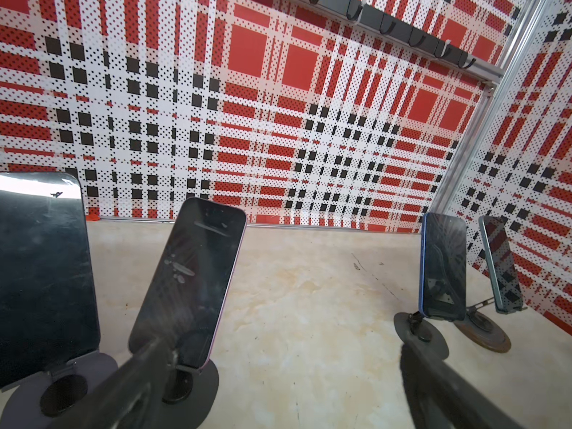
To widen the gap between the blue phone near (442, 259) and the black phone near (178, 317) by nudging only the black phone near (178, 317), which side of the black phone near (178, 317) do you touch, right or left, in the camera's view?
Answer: Right.
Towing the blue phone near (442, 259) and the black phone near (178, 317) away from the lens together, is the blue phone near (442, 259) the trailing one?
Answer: No.
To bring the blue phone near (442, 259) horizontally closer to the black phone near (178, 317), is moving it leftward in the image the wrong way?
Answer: No.
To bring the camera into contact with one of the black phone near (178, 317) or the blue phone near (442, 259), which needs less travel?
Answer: The black phone.
